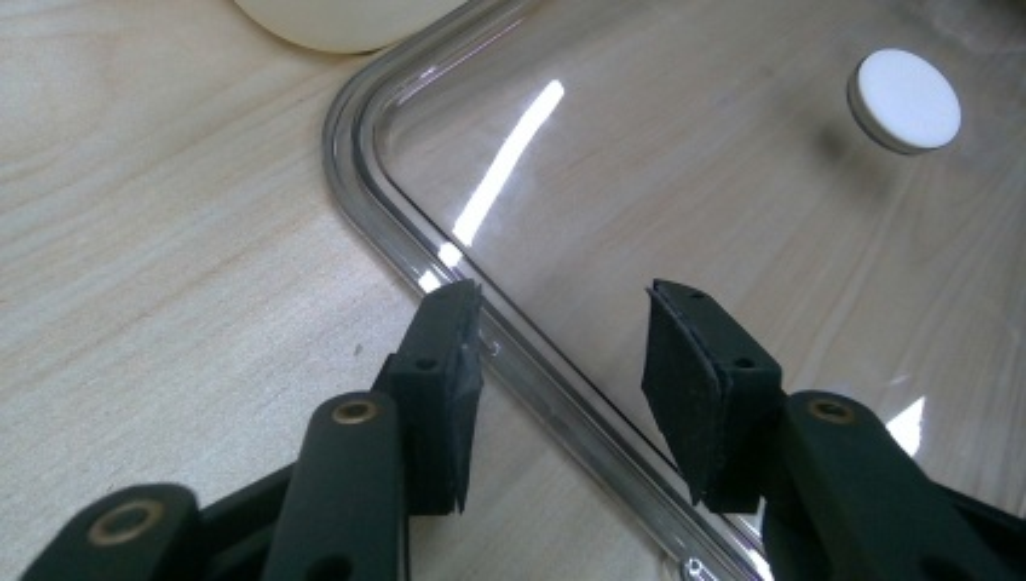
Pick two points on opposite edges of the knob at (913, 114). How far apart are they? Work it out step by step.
True size ≈ 3.8 cm
Opposite edges: (860, 61), (944, 145)
Size in the image = √((944 - 860)² + (145 - 61)²) = 119 px
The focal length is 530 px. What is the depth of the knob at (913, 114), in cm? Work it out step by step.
Distance from the camera = focal length · true size / size in the image = 530 · 3.8 / 119 = 16.9 cm
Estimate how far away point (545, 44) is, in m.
0.160
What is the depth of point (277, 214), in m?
0.113
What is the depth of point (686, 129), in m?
0.163
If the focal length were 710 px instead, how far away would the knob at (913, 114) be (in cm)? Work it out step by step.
Distance from the camera = focal length · true size / size in the image = 710 · 3.8 / 119 = 22.7 cm
